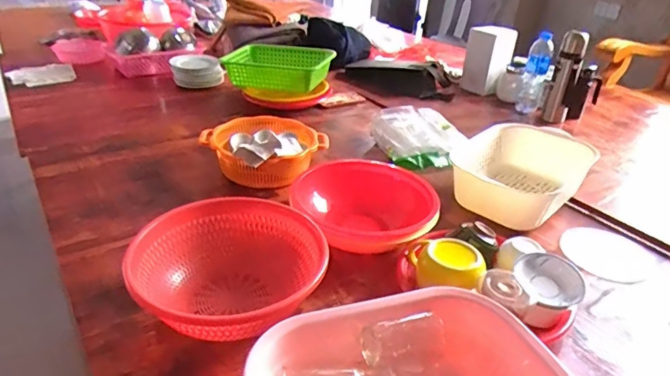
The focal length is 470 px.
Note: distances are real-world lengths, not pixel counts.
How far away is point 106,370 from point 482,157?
0.849m

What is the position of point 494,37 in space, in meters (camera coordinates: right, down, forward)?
(0.500, -0.472, 1.475)

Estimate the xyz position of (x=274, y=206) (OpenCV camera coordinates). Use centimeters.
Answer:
(-9.5, 3.0, 74.1)

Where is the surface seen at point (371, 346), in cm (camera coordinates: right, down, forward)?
(4.0, 17.3, 51.2)

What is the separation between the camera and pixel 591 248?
836mm

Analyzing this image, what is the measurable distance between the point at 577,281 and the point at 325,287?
364 millimetres

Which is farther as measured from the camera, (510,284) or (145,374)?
(510,284)

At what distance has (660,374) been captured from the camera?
0.633 meters

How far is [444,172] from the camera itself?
1064 mm

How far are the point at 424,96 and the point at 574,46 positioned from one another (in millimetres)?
436

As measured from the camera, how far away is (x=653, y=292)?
76.1 centimetres

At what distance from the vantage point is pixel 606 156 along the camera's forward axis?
1156mm

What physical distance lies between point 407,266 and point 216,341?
0.316 m

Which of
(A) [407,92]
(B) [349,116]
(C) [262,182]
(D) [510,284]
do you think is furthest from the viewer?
(A) [407,92]

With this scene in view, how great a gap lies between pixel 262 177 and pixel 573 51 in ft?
3.042

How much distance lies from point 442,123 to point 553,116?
42.5 centimetres

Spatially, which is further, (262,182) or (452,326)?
(262,182)

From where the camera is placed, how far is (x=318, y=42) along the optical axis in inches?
71.08

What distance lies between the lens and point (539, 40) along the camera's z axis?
137.4cm

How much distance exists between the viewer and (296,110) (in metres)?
1.317

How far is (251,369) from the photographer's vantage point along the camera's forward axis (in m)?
0.456

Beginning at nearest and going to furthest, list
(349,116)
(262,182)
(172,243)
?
(172,243), (262,182), (349,116)

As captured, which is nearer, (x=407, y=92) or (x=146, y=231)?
(x=146, y=231)
